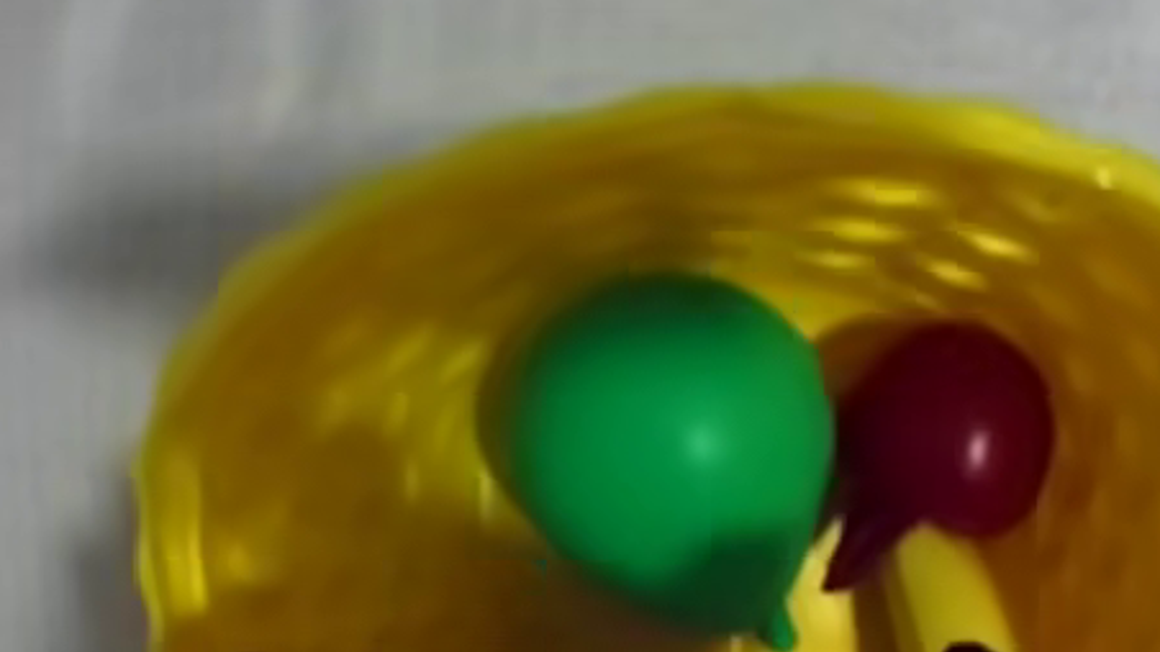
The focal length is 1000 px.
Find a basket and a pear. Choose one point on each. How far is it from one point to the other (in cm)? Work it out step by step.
Basket: at (753, 119), depth: about 14.7 cm
Pear: at (676, 442), depth: about 19.0 cm
Offset across the image: about 5.2 cm
Depth offset = 19.0 - 14.7 = 4.3 cm
Straight-line distance = sqrt(offset across the image^2 + depth offset^2) = sqrt(5.2^2 + 4.3^2) = 6.7 cm
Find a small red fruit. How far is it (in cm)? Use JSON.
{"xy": [950, 429], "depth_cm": 20.6}
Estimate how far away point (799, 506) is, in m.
0.201
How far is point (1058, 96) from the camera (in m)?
0.235
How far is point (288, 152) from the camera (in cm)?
26.5
